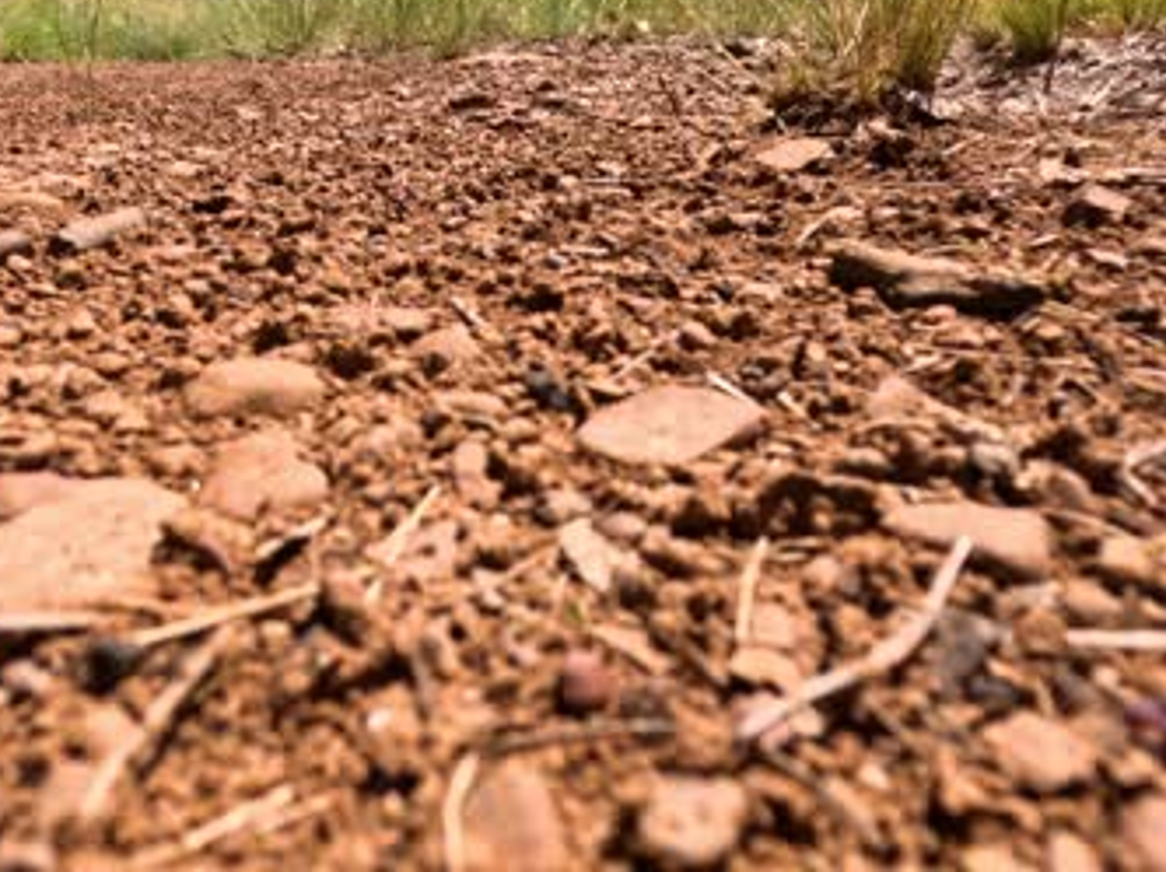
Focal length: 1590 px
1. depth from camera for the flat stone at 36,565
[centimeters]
approximately 33.2 cm
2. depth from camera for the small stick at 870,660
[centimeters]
approximately 30.7 cm
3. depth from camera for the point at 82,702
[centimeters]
approximately 29.7 cm
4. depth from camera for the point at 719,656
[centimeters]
approximately 31.2 cm
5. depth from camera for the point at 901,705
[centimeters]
approximately 29.8 cm
